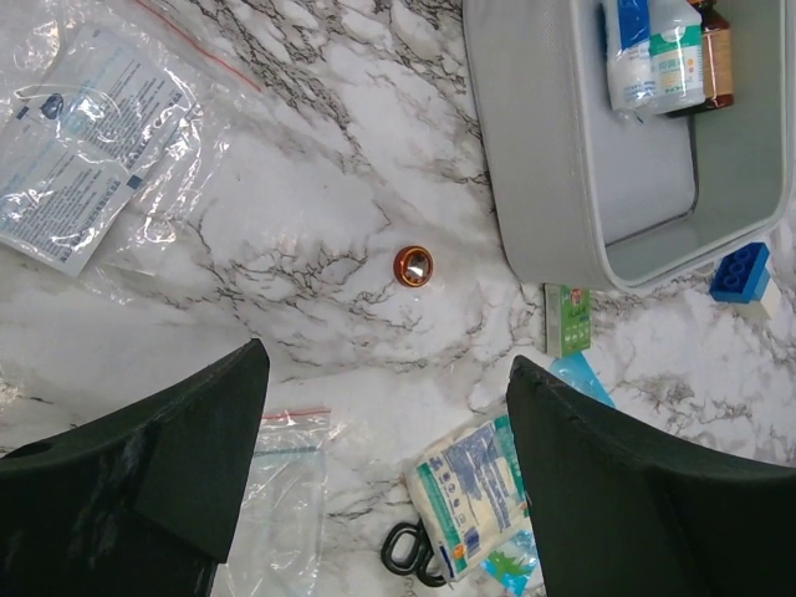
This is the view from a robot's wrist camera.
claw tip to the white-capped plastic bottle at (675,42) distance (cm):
36.1
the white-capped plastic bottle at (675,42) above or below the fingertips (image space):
above
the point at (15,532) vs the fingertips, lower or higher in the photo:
lower
